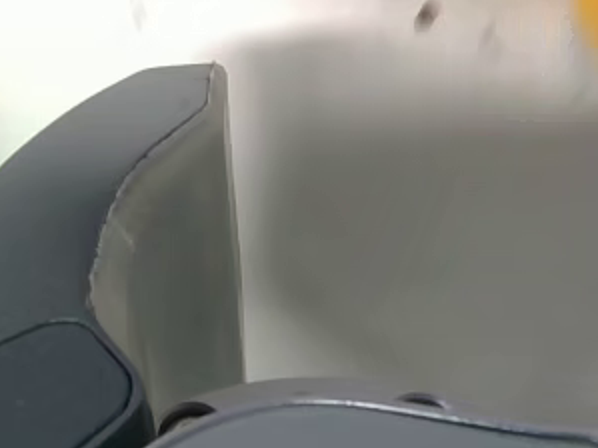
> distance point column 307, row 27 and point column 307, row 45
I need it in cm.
0.4
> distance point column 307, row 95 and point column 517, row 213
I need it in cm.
6.1
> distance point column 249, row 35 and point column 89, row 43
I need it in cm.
3.9
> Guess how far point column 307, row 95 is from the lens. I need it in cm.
18.7
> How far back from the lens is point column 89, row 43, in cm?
18.3
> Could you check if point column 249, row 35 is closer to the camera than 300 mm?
Yes.
